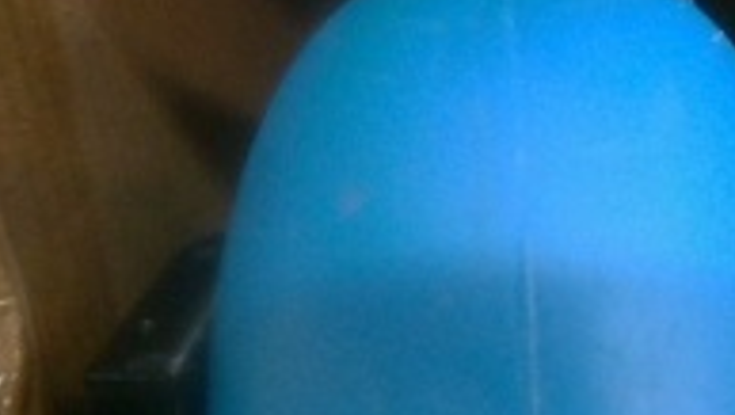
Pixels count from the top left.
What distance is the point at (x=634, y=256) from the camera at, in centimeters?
approximately 6.8 centimeters
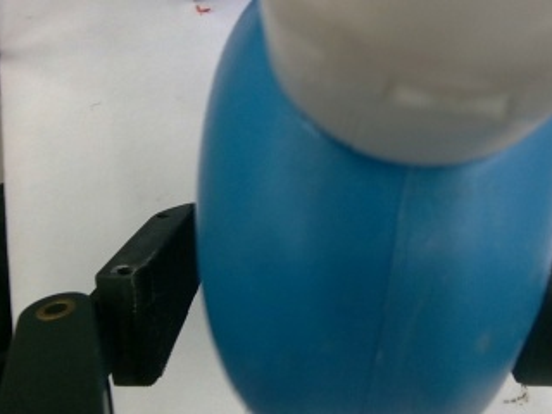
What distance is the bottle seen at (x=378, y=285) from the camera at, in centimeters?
approximately 6.7 centimeters
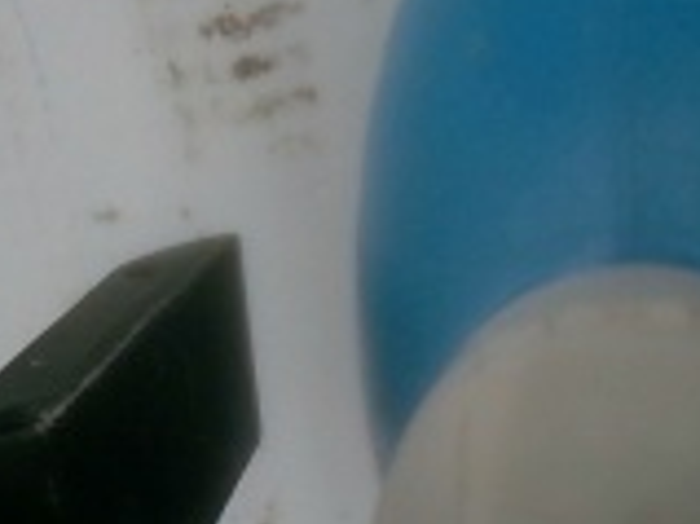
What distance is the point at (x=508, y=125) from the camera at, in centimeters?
approximately 7.0 centimeters
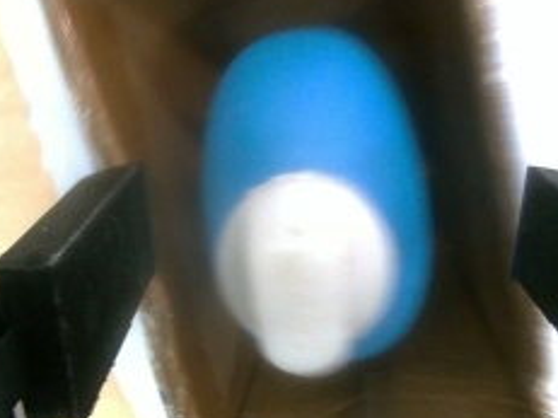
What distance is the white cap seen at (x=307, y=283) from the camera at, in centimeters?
approximately 12.3 centimeters
